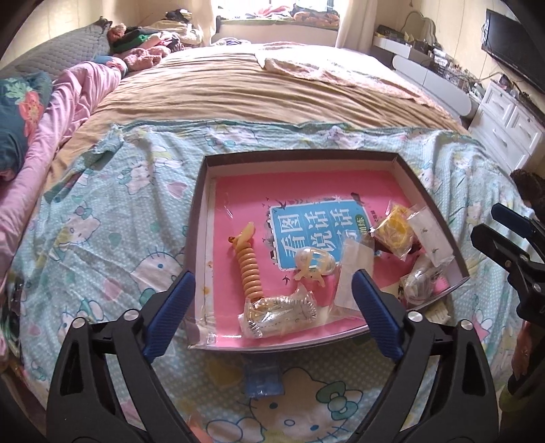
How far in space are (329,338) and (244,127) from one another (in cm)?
36.4

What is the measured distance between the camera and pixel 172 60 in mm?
902

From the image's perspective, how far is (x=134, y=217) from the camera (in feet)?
0.780

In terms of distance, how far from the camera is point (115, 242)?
215mm

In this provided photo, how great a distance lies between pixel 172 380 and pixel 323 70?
87.5cm

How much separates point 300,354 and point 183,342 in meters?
0.106

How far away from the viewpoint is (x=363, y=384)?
134 millimetres

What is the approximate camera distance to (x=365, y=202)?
264 millimetres

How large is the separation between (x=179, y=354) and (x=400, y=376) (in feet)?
0.586

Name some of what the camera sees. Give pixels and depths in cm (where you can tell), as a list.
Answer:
- shallow dark-rimmed box (196, 218): 20.8 cm
- blue packet (264, 380): 12.4 cm
- bagged silver bracelet (279, 315)
- bagged yellow ring (395, 230)

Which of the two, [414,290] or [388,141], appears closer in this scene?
[414,290]

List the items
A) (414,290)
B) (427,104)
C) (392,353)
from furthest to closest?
1. (427,104)
2. (414,290)
3. (392,353)

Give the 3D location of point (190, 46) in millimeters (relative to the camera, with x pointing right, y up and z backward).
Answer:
(-790, 1652, -1403)

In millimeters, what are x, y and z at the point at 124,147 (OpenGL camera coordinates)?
(-310, 147, -345)

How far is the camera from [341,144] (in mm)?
338

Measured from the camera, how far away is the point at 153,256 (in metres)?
0.204

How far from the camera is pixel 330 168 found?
0.971 feet

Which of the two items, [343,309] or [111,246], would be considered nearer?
[343,309]
